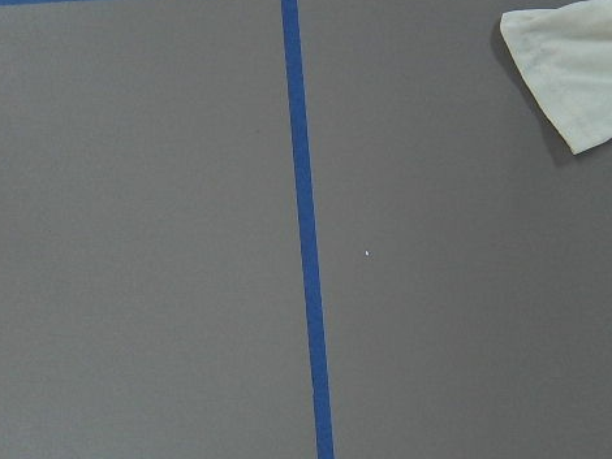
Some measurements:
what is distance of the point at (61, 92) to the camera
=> approximately 375 mm
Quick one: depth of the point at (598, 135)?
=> approximately 364 mm
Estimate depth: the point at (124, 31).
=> approximately 375 mm
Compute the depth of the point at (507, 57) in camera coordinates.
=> approximately 373 mm
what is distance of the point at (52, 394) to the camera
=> approximately 369 mm
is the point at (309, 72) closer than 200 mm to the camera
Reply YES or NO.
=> NO
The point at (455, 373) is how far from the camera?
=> approximately 366 mm
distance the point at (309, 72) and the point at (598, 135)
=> approximately 182 mm
